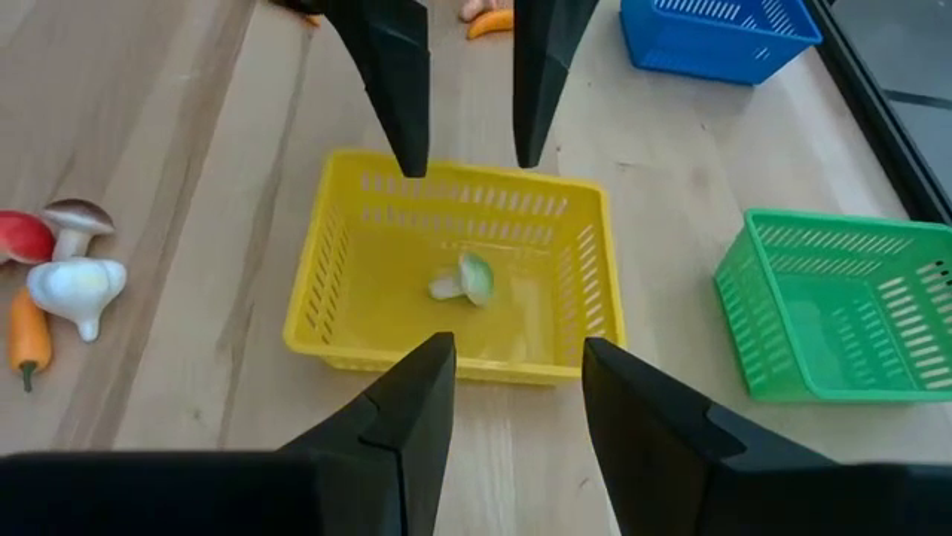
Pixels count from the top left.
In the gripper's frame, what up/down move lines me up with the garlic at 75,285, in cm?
2.7 cm down
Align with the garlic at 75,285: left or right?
left
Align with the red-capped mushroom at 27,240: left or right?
left
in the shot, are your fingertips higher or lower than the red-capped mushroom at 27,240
lower
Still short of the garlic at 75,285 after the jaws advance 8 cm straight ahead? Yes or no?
yes
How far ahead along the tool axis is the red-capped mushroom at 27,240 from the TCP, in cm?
about 13.1 cm
